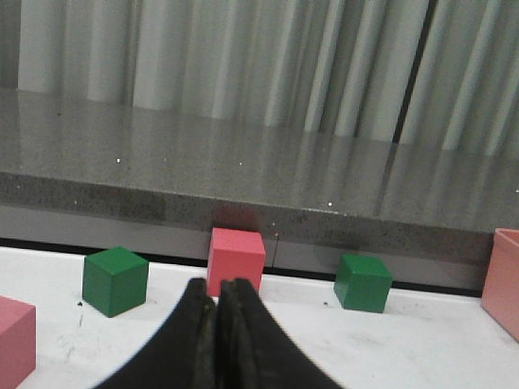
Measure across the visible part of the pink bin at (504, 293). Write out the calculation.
Physical size ≈ 11.9 cm
Edge pixels: (504, 229), (504, 327)
Apparent size = 327 - 229 = 98 px
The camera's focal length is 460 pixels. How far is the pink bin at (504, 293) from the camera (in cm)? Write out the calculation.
Depth = focal length · physical size / apparent size = 460 · 11.9 / 98 = 55.9 cm
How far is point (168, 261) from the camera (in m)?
0.604
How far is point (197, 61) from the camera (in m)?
1.168
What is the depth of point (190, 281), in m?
0.124
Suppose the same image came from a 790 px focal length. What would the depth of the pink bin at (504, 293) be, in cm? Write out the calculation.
Depth = focal length · physical size / apparent size = 790 · 11.9 / 98 = 95.9 cm
